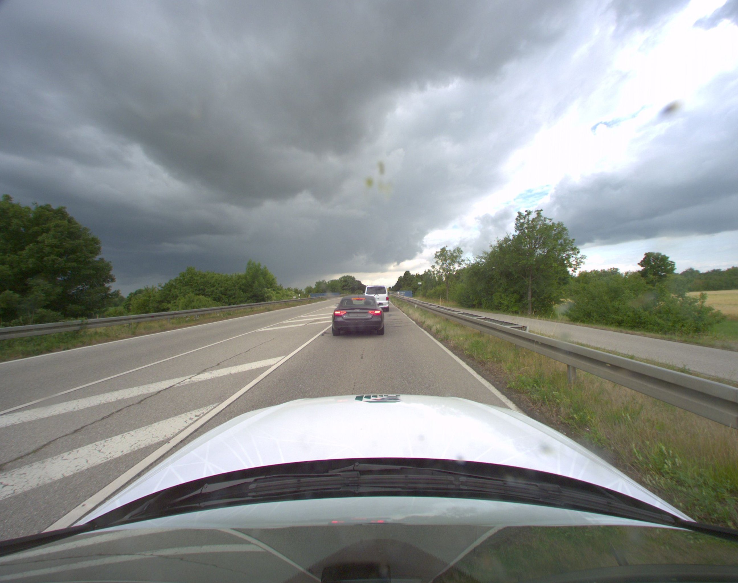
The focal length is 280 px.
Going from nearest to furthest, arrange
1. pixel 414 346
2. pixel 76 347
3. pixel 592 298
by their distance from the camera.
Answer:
pixel 414 346 < pixel 76 347 < pixel 592 298

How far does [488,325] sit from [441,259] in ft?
79.3

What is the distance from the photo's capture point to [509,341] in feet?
17.9

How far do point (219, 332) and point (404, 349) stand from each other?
7.89 meters

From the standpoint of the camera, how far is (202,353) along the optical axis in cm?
718

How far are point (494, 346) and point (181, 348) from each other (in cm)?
837

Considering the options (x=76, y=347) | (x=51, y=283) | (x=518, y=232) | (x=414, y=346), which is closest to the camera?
(x=414, y=346)

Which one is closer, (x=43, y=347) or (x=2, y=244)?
(x=43, y=347)

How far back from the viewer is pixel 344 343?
8251mm

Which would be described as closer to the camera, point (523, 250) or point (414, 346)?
point (414, 346)

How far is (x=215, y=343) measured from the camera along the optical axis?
28.1 feet

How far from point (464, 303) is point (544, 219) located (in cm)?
879

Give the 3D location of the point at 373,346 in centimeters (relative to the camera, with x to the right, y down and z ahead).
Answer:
(-1, 156, 776)

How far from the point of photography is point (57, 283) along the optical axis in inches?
687

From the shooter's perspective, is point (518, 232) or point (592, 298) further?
point (518, 232)

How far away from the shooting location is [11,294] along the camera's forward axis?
48.0ft

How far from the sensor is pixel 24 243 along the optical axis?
16760mm

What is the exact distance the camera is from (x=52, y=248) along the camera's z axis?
1632 cm

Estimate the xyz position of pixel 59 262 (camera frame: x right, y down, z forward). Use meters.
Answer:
(-18.62, -1.63, 16.34)

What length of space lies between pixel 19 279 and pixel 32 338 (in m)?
14.4

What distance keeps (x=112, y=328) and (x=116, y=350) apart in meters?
3.69

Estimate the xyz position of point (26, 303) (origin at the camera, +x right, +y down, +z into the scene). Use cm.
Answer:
(-1967, 74, 1564)

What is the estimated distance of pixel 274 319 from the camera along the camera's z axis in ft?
53.1
